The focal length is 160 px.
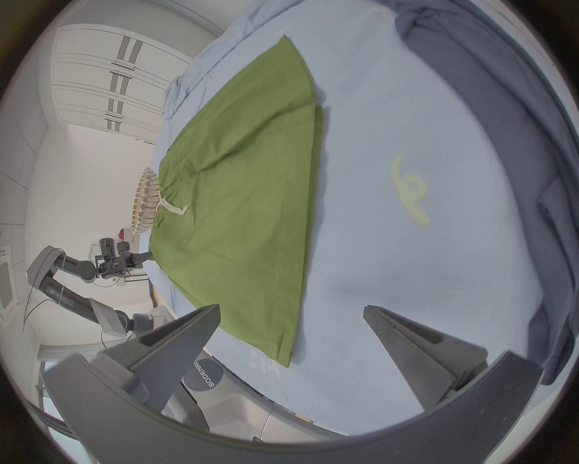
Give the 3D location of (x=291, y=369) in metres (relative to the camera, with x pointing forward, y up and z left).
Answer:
(0.127, -0.140, -0.003)

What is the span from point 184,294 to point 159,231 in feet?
0.73

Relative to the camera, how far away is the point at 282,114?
153mm

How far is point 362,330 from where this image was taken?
9.8 cm

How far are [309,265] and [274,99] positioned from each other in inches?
8.07

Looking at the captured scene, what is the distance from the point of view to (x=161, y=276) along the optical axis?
1.326ft

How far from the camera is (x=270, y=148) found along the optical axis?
0.537ft

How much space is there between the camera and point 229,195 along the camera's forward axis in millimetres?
201

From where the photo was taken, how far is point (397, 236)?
0.09 meters

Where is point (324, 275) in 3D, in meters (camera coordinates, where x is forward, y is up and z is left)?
(0.119, -0.034, -0.029)

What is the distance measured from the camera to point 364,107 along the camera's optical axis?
107 mm

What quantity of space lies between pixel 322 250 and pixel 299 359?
0.11 metres

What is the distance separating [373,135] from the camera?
0.339 feet

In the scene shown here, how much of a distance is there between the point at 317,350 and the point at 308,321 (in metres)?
0.03

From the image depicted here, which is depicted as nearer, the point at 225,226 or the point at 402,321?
the point at 402,321

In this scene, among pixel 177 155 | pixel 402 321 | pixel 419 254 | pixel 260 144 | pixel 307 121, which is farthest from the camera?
pixel 177 155

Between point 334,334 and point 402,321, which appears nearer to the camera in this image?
point 402,321

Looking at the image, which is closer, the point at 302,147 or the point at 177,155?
the point at 302,147

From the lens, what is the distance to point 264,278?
0.501 ft

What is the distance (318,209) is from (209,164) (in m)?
0.20

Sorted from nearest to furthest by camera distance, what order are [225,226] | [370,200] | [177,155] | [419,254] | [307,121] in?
[419,254]
[370,200]
[307,121]
[225,226]
[177,155]

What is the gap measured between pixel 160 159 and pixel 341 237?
35.83 inches

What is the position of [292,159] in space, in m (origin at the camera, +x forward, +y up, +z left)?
(0.144, 0.071, -0.004)
